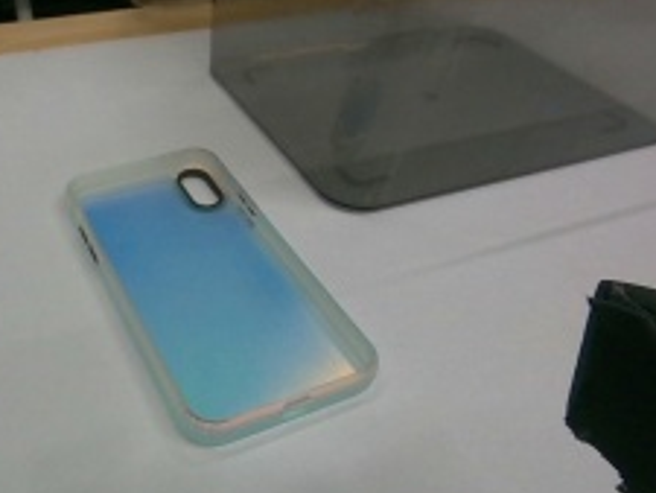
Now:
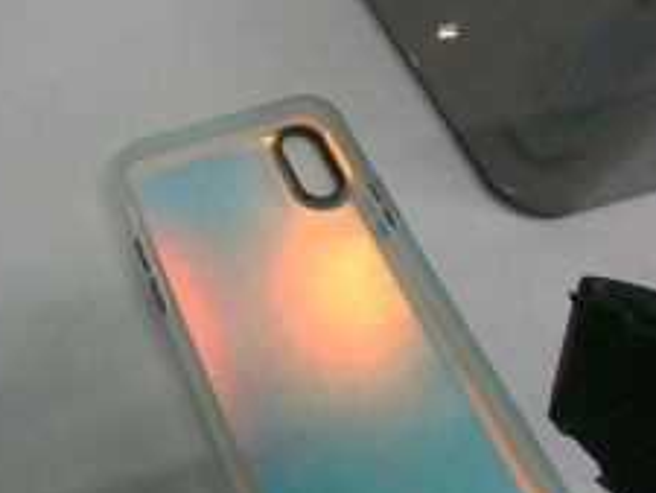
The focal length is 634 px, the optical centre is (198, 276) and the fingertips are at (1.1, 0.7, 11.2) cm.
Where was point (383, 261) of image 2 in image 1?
[250, 237]
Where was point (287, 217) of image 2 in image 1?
[184, 216]
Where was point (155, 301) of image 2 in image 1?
[92, 259]
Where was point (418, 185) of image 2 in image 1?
[276, 198]
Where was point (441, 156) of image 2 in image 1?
[293, 183]
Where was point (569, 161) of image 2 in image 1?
[378, 181]
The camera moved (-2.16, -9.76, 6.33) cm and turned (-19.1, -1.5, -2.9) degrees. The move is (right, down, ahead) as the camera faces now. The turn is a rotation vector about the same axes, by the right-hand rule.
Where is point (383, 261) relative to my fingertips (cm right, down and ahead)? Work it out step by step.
In image 1: (250, 237)
Lens distortion: small
With the camera's turn undone = (250, 237) rotated by (19.1, 1.5, 2.9) degrees = (280, 15)
Disparity in y = 15 - 261 = -246 px
Pixels from centre = 15 - 276 = -261 px
Depth = (focal length * move down - pixels from centre * move ahead) / disparity = (634 * (-9.76) - (-261) * 6.33) / (-246) = (-6187.84 - (-1652.13)) / (-246) = -4535.71 / (-246) = 18.4 cm
Right of the camera = (x - centre x) * depth / focal length = (383 - 198) * 18.4 / 634 = 5.4 cm
Down from the camera = (y - centre y) * depth / focal length = (261 - 276) * 18.4 / 634 = -0.4 cm
From the fingertips = (right, down, depth) - fingertips = (5.4, -0.4, 18.4) - (1.1, 0.7, 11.2) = (4.3, -1.1, 7.2) cm
Would the fingertips close on that exact spot? no
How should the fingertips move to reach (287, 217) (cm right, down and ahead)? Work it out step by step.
In image 1: (184, 216)
Lens distortion: small
With the camera's turn undone = (184, 216) rotated by (19.1, 1.5, 2.9) degrees = (209, -13)
Disparity in y = -13 - 217 = -230 px
Pixels from centre = -13 - 276 = -289 px
Depth = (focal length * move down - pixels from centre * move ahead) / disparity = (634 * (-9.76) - (-289) * 6.33) / (-230) = (-6187.84 - (-1829.37)) / (-230) = -4358.47 / (-230) = 18.9 cm
Right of the camera = (x - centre x) * depth / focal length = (287 - 198) * 18.9 / 634 = 2.7 cm
Down from the camera = (y - centre y) * depth / focal length = (217 - 276) * 18.9 / 634 = -1.8 cm
From the fingertips = (right, down, depth) - fingertips = (2.7, -1.8, 18.9) - (1.1, 0.7, 11.2) = (1.6, -2.5, 7.7) cm
Would the fingertips close on that exact spot? no
